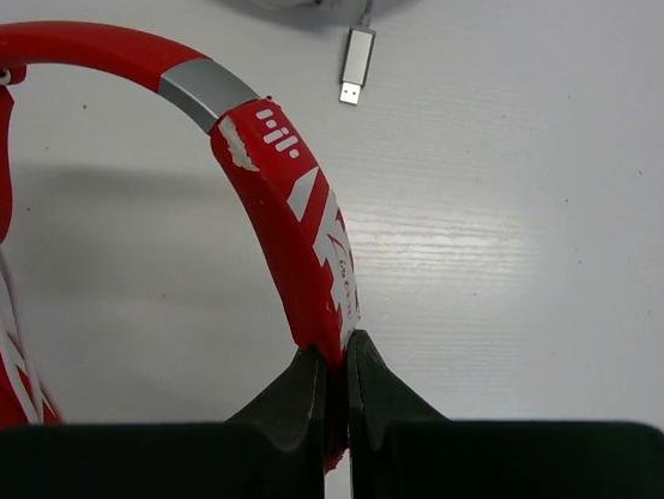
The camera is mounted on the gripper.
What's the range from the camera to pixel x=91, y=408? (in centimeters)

About 30.9 centimeters.

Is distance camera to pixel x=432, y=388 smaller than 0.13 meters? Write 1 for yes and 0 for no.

0

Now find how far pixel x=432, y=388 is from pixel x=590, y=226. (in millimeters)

About 157 millimeters.

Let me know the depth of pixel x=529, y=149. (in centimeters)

About 32.1 centimeters.

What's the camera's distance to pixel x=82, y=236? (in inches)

About 12.2 inches.

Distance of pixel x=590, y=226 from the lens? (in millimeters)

About 320 millimeters.

